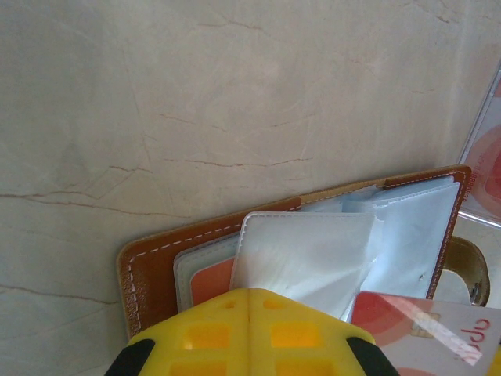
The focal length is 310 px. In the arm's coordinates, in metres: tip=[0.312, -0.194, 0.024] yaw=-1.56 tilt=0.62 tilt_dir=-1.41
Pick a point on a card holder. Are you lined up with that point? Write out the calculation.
Card holder: pixel (156, 266)
Spot straight below the gripper: (232, 289)
Gap right in the image ≈ -0.025 m
Gap up in the image ≈ 0.021 m
Image right, in the arm's axes = (cos(yaw), sin(yaw)) = (cos(-1.56), sin(-1.56)) = (0.011, -1.000)
Image up, in the arm's axes = (-sin(yaw), cos(yaw)) = (1.000, 0.011)
Move = gap right × image right + gap up × image up = -0.025 × (0.011, -1.000) + 0.021 × (1.000, 0.011) = (0.021, 0.025) m
New position = tip + move = (0.312, -0.194) + (0.021, 0.025) = (0.333, -0.169) m
Distance to move = √(0.021² + 0.025²) = 0.033 m
Lined up (within 0.02 m)? 0.033 ≥ 0.02, so no
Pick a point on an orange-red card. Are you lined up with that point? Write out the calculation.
Orange-red card: pixel (210, 282)
Spot straight below the gripper: (232, 289)
Gap right in the image ≈ -0.012 m
Gap up in the image ≈ 0.013 m
Image right, in the arm's axes = (cos(yaw), sin(yaw)) = (cos(-1.56), sin(-1.56)) = (0.011, -1.000)
Image up, in the arm's axes = (-sin(yaw), cos(yaw)) = (1.000, 0.011)
Move = gap right × image right + gap up × image up = -0.012 × (0.011, -1.000) + 0.013 × (1.000, 0.011) = (0.013, 0.012) m
New position = tip + move = (0.312, -0.194) + (0.013, 0.012) = (0.325, -0.182) m
Distance to move = √(0.013² + 0.012²) = 0.018 m
Lined up (within 0.02 m)? 0.018 < 0.02, so yes
